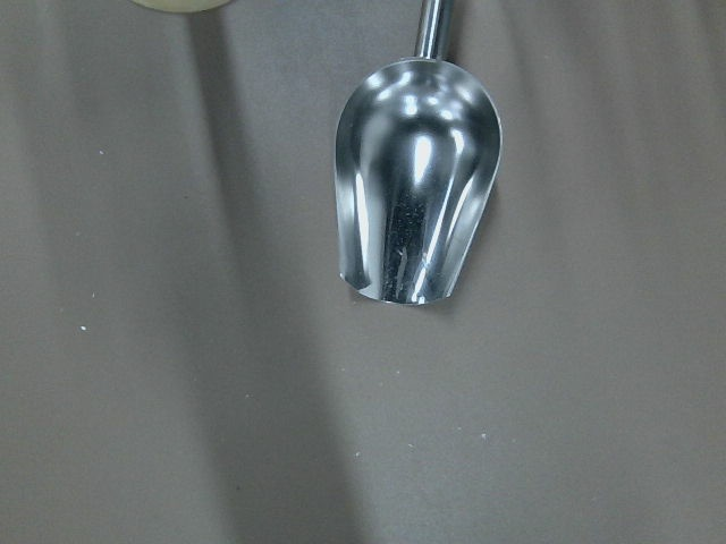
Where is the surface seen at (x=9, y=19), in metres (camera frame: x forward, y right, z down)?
(0.352, -0.240, -0.170)

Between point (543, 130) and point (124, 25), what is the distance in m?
0.28

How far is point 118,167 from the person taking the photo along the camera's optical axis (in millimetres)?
350

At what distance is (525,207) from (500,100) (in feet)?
0.23

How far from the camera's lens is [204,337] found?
34.9cm

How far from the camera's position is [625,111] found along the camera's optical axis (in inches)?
13.21

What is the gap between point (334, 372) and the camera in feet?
1.13

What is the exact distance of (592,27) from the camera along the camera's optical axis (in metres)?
0.34

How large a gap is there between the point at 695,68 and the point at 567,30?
8.5cm

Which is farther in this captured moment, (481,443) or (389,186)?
(481,443)

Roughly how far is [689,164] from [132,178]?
0.36 meters

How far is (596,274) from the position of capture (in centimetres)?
33.8

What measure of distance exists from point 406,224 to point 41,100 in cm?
26.0

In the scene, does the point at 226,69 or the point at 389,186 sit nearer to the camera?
the point at 389,186

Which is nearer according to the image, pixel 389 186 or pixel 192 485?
pixel 389 186

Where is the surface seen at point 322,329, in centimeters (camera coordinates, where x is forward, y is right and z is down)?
(34.6, -2.8, 3.9)

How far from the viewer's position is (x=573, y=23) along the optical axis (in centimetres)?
33.6

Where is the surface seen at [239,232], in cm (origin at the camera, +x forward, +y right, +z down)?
(34.7, -8.2, -2.5)

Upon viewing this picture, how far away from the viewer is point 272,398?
0.35m

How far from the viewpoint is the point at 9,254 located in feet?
1.16

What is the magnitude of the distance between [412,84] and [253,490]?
0.28 meters
